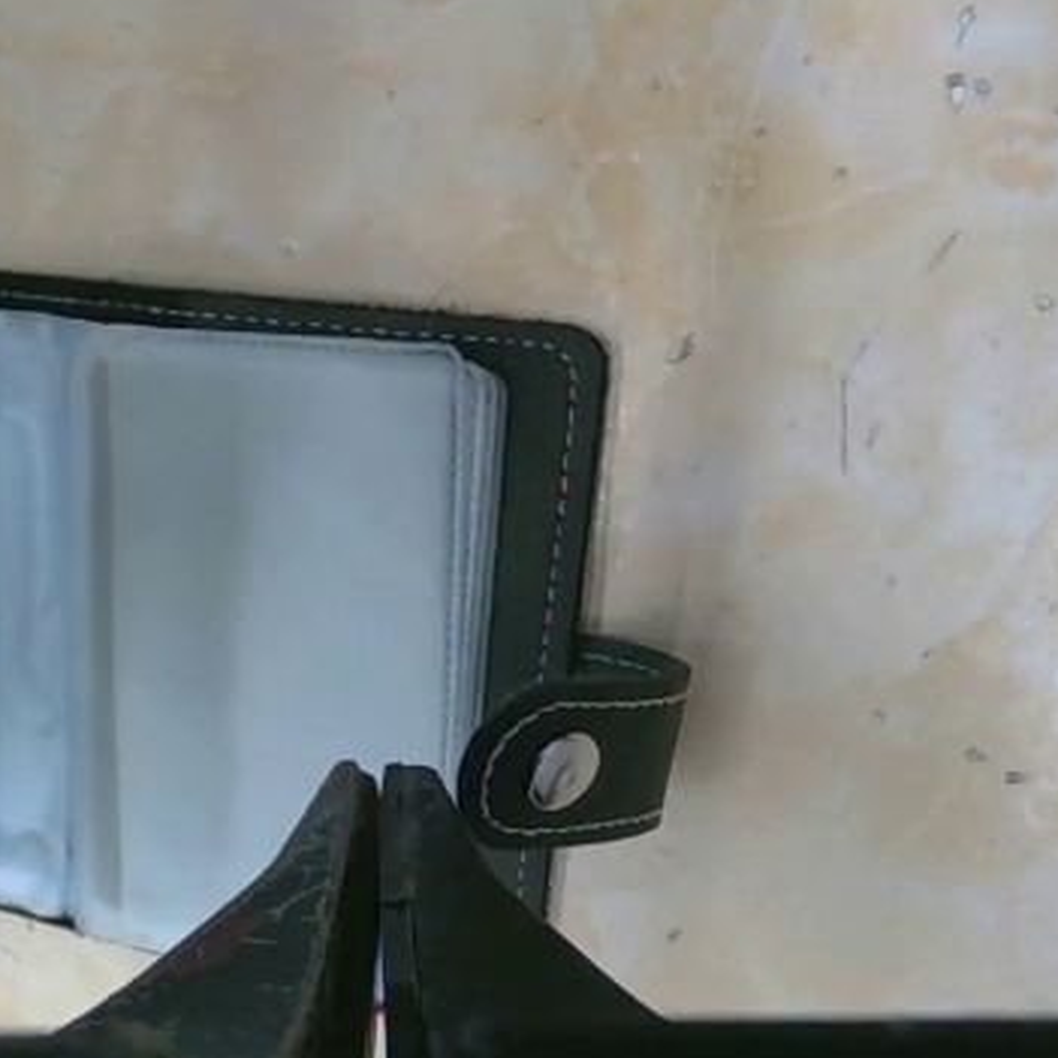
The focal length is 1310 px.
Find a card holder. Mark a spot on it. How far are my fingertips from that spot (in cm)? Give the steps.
Where the fingertips would meet: at (388, 786), depth ≈ 14.9 cm
Card holder: at (170, 529), depth ≈ 18.5 cm
Forward = object depth - fingertip depth = 18.5 - 14.9 = 3.6 cm
Right of the fingertips ≈ -3.2 cm
Down from the fingertips ≈ -3.1 cm
Straight-line distance = sqrt(forward^2 + right^2 + down^2) = sqrt(3.6^2 + (-3.2)^2 + (-3.1)^2) = 5.7 cm
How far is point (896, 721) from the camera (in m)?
0.169
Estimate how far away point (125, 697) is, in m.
0.194
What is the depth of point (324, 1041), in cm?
7.3
